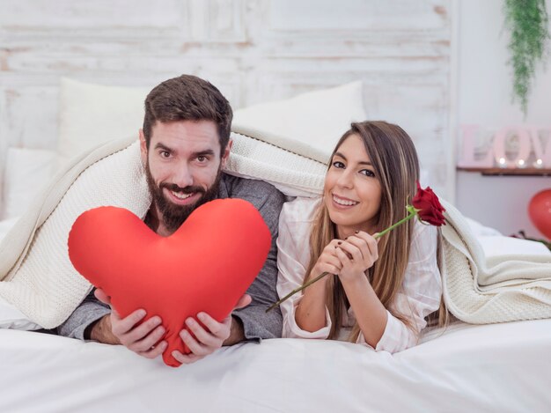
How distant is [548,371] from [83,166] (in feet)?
3.41

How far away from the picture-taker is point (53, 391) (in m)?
1.12

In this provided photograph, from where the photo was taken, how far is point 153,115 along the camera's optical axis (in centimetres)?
135

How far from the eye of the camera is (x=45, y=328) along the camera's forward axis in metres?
1.25

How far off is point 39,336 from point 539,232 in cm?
211

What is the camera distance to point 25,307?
1.26m

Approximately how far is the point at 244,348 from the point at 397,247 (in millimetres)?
358

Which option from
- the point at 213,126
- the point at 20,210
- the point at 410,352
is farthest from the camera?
the point at 20,210

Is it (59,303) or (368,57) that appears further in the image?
(368,57)

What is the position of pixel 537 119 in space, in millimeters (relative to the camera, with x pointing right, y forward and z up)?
(1096, 2740, 365)

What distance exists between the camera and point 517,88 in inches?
106

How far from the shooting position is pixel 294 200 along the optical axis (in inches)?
58.0

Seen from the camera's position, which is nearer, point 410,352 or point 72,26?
point 410,352

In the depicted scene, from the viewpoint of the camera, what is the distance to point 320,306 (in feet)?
3.93

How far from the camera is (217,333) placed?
1032 mm

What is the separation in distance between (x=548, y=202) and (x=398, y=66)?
800mm

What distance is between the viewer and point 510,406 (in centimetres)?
109

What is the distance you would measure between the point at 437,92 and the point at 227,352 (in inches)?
74.0

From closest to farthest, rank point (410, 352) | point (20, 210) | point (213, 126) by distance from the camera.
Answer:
point (410, 352)
point (213, 126)
point (20, 210)

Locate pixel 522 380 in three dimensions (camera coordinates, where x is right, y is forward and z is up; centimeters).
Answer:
(41, 109, -29)

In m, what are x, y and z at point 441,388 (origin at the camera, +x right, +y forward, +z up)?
(0.27, 1.08, -0.30)

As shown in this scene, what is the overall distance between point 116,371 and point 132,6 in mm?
1972

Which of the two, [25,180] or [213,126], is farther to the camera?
[25,180]
